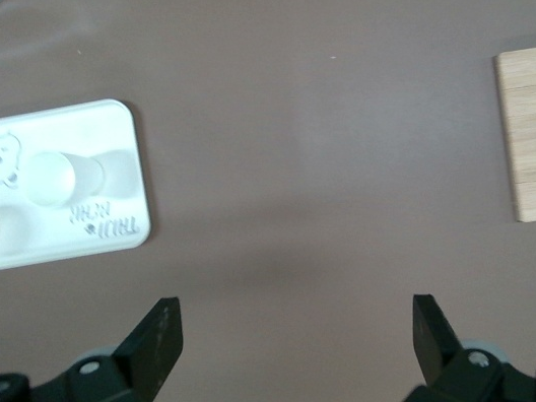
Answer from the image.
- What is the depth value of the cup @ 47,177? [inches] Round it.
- ~20in
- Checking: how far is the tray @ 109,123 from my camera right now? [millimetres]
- ~582mm
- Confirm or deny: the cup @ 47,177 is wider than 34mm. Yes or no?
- Yes
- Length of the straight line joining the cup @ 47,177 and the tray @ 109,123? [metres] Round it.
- ~0.11m
